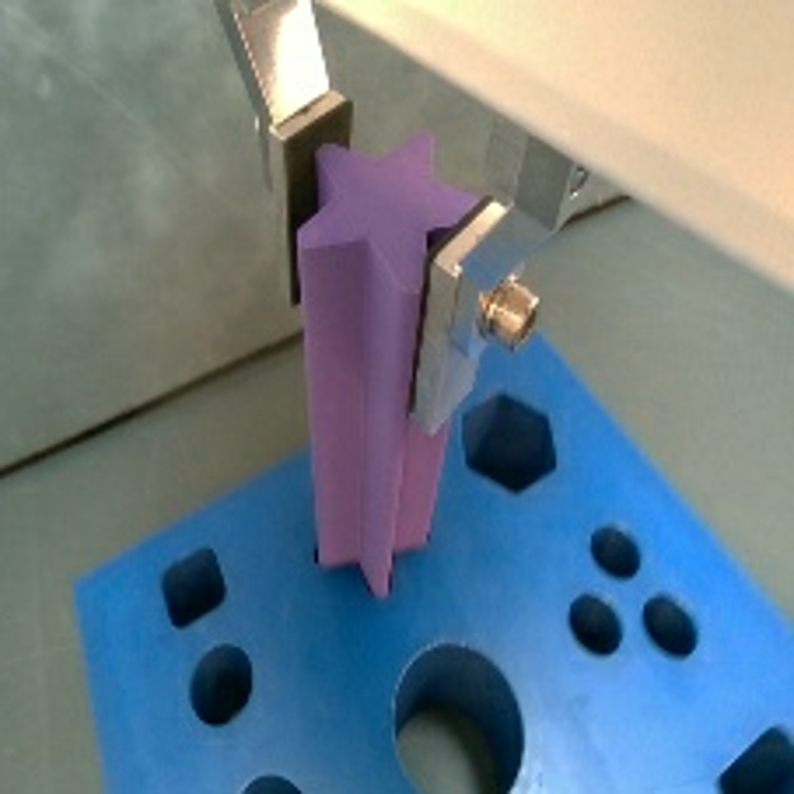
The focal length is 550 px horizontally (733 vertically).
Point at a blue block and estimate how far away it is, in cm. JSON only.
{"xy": [631, 687], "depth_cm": 18.3}
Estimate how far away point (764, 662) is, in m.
0.184
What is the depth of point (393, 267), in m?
0.119
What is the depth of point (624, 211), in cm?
39.6
